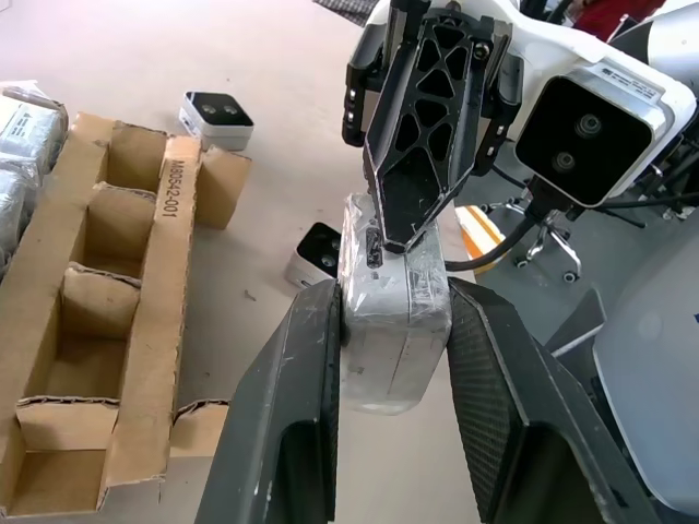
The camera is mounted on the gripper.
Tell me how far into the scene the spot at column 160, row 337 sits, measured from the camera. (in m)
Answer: About 0.157 m.
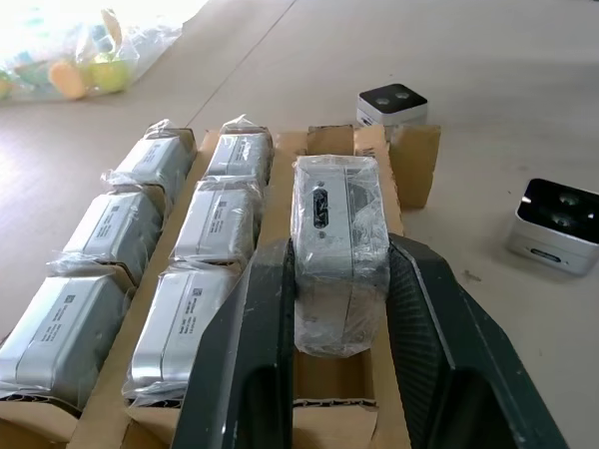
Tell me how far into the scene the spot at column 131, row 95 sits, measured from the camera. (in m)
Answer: About 0.375 m.
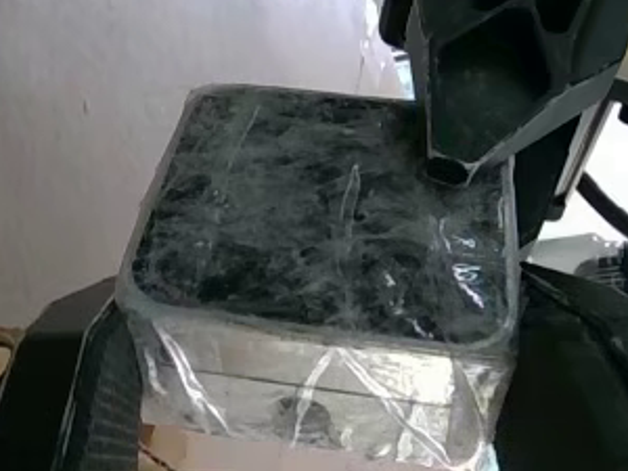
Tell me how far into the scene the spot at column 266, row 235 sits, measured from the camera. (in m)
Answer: About 0.095 m.
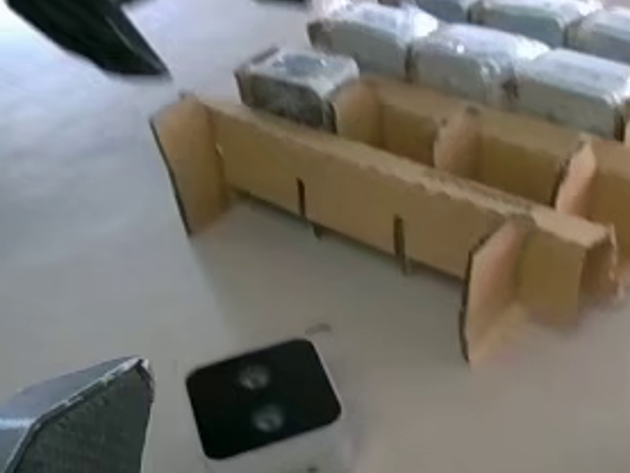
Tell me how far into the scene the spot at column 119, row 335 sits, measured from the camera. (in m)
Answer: About 0.315 m.
